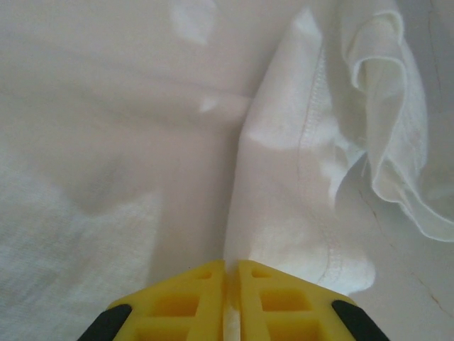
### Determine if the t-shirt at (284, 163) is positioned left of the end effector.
nope

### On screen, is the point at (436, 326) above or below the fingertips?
The point at (436, 326) appears below the fingertips in the image.

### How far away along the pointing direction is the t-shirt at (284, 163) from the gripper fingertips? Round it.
Estimated 0.05 m.

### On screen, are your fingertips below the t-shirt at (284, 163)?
Yep.

